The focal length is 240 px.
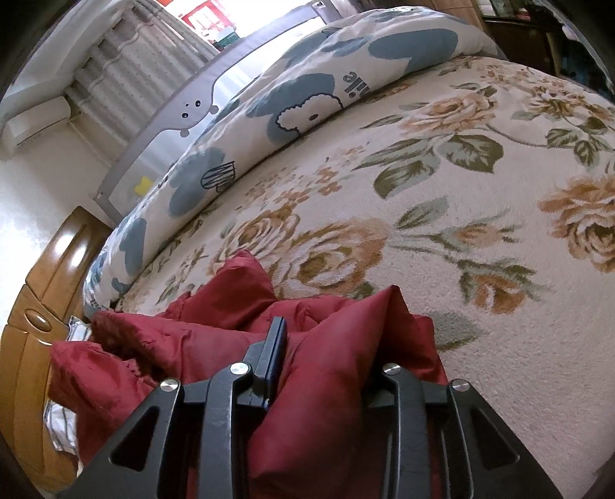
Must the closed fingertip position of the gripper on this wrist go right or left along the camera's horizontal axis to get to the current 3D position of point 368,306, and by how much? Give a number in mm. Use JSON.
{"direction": "right", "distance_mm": 24}

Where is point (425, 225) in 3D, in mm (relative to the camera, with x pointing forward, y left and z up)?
(200, -105, 35)

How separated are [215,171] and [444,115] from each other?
0.51 m

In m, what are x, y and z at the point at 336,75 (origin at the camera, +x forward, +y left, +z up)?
(0.434, -0.057, 0.447)

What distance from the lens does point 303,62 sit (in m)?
0.49

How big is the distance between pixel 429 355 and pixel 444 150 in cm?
24.9

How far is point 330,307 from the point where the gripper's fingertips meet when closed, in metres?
0.05

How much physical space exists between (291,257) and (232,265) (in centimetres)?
7.7

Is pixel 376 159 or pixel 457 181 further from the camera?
pixel 376 159

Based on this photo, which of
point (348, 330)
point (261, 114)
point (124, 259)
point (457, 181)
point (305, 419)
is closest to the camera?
point (305, 419)

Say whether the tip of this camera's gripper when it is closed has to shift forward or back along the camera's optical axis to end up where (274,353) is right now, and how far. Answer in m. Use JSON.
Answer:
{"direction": "back", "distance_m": 0.037}

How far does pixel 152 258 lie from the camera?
0.66m

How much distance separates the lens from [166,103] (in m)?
0.88

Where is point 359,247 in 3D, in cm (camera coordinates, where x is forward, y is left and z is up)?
(23.0, -4.7, 1.5)

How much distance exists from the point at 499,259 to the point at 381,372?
0.462ft

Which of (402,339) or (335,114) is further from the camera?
(335,114)

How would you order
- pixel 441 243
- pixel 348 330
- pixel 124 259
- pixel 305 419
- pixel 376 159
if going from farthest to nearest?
pixel 124 259, pixel 376 159, pixel 441 243, pixel 348 330, pixel 305 419

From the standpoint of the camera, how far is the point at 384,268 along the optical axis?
201mm

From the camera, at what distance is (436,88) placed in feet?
1.10

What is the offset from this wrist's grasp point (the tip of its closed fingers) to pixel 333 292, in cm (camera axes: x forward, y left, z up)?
(8.8, -1.9, 0.9)

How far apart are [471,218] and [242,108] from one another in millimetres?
635

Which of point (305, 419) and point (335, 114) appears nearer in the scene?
point (305, 419)

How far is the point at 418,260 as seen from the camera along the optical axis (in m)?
0.19

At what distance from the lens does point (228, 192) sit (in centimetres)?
56.6

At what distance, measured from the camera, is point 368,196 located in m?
0.26

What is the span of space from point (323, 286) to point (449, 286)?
117 mm

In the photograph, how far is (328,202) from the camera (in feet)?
0.98
